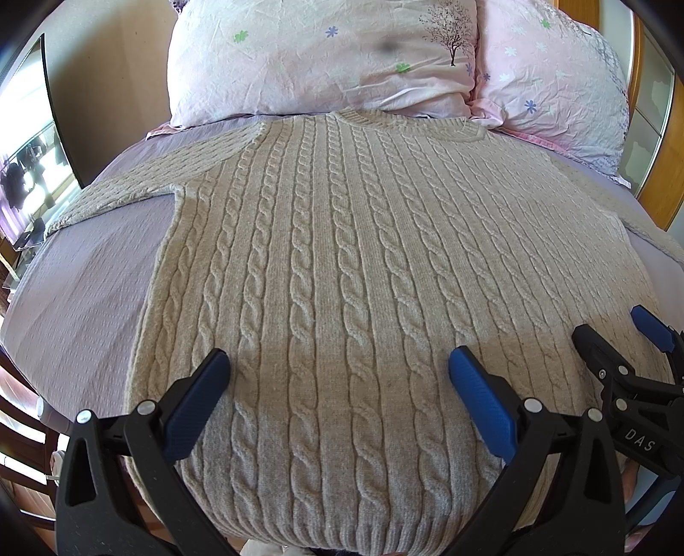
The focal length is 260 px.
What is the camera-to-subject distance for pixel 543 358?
0.339 ft

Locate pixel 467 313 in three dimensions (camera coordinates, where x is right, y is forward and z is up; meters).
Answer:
(0.065, 0.123, -0.019)

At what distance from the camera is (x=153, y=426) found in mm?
53

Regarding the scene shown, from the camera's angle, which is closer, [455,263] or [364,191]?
[455,263]

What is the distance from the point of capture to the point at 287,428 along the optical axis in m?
0.092

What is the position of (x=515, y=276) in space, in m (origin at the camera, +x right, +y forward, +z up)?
(0.110, 0.140, 0.000)

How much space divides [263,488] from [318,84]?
0.421m

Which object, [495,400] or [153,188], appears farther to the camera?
[153,188]

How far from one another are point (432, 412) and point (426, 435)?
0.40 inches

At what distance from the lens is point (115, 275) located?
0.151 metres

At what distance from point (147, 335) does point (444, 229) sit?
7.54 inches

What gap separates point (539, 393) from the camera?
0.301 feet

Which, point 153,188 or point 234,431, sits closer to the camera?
point 234,431

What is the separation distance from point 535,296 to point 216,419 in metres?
0.184

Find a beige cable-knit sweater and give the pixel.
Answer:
[342, 278]

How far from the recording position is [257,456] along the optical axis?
0.277 feet

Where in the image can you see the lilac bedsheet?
(86, 300)

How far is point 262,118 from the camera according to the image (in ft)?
1.090

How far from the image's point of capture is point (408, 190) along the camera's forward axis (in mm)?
192
